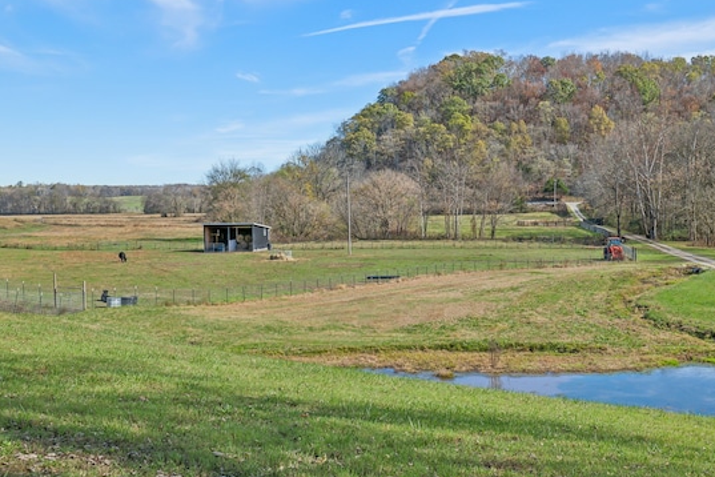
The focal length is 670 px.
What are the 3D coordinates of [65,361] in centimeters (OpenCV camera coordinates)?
(-613, 259, 1419)

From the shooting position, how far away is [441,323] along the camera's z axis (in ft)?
111

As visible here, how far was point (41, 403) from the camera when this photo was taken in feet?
33.1

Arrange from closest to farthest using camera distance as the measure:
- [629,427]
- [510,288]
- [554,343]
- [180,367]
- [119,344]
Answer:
[629,427] → [180,367] → [119,344] → [554,343] → [510,288]

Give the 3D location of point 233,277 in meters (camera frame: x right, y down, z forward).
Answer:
(-10.24, 3.26, 55.59)

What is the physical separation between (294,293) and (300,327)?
1201cm

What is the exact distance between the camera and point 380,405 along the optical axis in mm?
12101

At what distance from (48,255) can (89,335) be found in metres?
57.0

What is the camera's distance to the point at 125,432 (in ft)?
28.4

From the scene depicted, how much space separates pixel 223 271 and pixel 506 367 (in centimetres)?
3846

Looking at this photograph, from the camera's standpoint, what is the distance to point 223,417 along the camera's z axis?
398 inches

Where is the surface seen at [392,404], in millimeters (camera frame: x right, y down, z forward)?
(645, 3084, 12392)

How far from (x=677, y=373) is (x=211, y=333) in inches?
770

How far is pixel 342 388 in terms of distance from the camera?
14491mm

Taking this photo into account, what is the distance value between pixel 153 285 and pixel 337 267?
18.3 meters

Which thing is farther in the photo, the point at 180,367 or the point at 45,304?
the point at 45,304

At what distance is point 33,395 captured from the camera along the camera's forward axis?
34.9 ft

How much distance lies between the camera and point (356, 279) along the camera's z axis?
52078 mm

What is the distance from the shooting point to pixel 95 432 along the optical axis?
859cm

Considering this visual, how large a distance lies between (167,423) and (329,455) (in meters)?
2.58

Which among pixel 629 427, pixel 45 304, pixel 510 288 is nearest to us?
pixel 629 427

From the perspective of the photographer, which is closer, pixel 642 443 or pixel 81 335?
pixel 642 443

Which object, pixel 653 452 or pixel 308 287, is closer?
pixel 653 452
